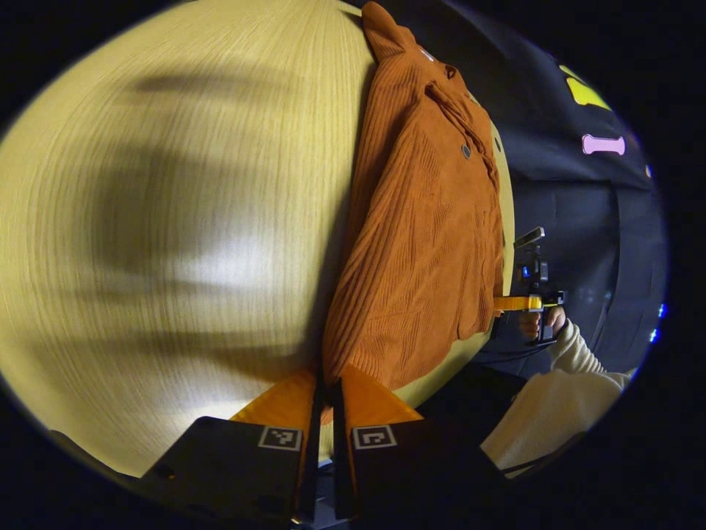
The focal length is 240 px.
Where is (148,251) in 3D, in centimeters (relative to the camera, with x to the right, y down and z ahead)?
(-7.8, -0.7, 6.6)

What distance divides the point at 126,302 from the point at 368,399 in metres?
0.114

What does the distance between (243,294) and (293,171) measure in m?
0.071

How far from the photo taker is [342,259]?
131 millimetres

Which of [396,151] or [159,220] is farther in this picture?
[396,151]

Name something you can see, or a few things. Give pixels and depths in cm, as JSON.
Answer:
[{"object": "rust-orange ribbed garment", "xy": [423, 243], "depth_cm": 17.8}, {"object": "pale wooden table", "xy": [152, 235], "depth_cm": 6.6}]

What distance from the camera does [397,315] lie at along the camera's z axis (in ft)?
0.551

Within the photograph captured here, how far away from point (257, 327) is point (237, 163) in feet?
0.288

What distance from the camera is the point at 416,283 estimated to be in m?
0.179

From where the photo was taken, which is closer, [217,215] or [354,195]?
[217,215]

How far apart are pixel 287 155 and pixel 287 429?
132 millimetres

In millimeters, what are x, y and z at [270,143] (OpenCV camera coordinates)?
(-37, -66, 92)

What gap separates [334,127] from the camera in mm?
115

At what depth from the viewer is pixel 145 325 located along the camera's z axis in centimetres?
6.6

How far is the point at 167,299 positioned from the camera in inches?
2.89

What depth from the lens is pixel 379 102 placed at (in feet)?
0.402

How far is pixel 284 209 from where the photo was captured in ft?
0.345

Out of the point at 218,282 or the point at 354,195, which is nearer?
the point at 218,282
